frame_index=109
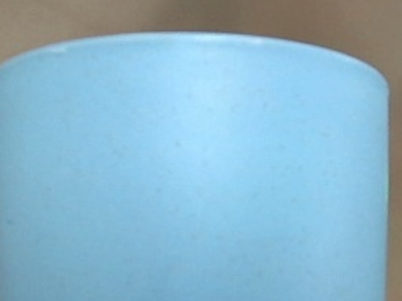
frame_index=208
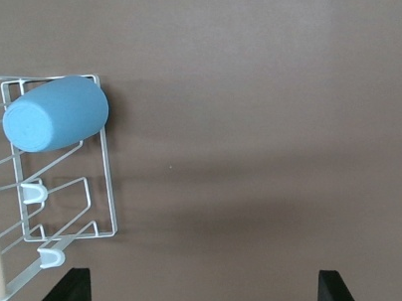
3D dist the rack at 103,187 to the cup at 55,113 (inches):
7.4
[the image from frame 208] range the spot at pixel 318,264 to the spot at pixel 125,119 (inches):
13.5
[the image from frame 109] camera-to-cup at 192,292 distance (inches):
3.7
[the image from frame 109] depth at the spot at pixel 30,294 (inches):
4.0
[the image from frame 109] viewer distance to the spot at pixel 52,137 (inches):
3.9
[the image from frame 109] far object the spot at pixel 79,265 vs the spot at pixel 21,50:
spot at pixel 21,50
